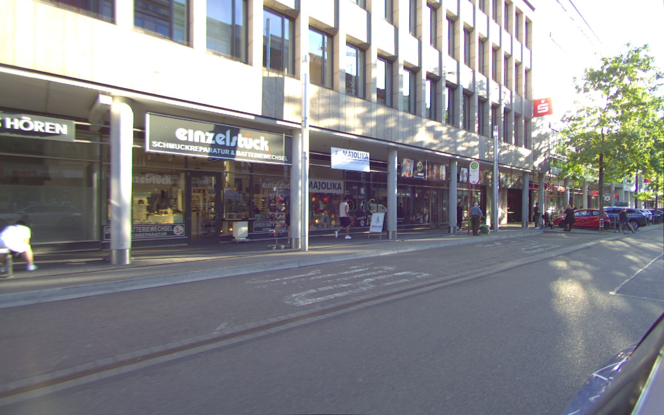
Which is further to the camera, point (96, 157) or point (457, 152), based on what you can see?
point (457, 152)

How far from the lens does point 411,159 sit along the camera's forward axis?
1556cm

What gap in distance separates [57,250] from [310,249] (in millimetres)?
7237

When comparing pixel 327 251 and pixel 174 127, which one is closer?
pixel 174 127

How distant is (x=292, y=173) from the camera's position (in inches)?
448

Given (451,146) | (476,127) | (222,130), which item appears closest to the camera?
(222,130)

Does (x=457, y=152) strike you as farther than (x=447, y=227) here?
No

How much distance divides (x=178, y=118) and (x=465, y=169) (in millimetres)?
15092

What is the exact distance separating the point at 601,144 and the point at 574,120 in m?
3.19

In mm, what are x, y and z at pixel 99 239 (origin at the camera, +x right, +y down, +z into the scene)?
(-6911, 1057, 10409)

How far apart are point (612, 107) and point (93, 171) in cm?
2709

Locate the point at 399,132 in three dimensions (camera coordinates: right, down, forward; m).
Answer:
(3.04, -2.87, 14.47)

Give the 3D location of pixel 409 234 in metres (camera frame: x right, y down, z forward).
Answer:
(3.89, 1.40, 16.32)

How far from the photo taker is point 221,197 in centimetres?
1295

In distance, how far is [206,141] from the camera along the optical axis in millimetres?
9445

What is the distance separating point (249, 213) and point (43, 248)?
20.7ft

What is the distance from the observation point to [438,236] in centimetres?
1499

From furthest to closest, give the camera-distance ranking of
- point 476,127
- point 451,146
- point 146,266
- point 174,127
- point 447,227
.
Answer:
point 447,227 > point 476,127 > point 451,146 > point 174,127 > point 146,266

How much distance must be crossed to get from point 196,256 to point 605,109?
25.4 metres

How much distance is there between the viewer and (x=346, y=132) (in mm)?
12446

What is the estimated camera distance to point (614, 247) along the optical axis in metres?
13.1

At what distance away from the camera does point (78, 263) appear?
8.02 metres

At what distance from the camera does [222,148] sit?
9744 mm
